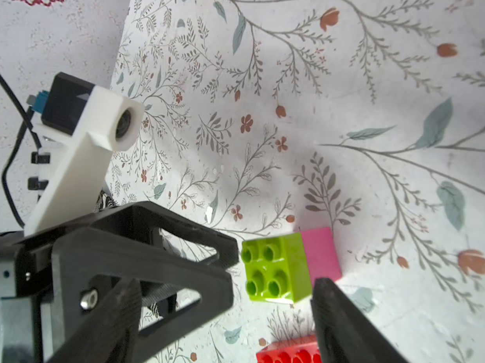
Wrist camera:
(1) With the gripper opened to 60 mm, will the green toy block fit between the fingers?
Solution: yes
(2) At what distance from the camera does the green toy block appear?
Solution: Looks like 145 mm.
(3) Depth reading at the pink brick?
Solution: I'd say 165 mm.
